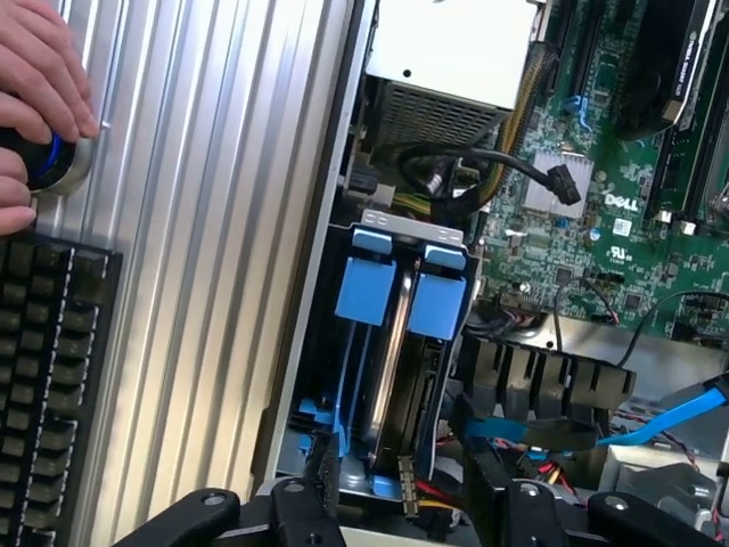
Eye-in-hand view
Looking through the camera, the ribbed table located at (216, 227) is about 346 millimeters away.
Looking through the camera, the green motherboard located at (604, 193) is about 336 millimeters away.
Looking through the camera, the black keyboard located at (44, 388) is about 313 millimeters away.
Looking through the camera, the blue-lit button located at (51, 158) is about 309 millimeters away.
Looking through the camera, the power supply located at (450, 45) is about 178 millimeters away.
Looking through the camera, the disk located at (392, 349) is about 203 millimeters away.
